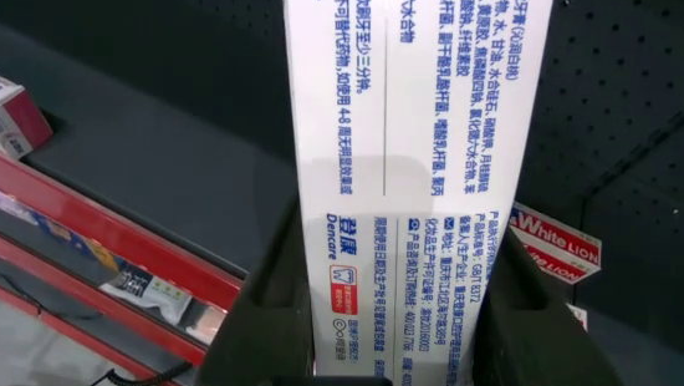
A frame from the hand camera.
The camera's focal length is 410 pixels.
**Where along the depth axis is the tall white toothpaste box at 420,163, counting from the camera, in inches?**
The camera is 2.8in from the tall white toothpaste box at 420,163.

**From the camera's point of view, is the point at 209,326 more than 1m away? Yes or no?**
no

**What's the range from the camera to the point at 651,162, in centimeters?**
The point at 651,162 sits about 43.5cm away.

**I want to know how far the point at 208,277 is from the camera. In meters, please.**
Depth: 0.354m.

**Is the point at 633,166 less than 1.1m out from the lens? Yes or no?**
yes

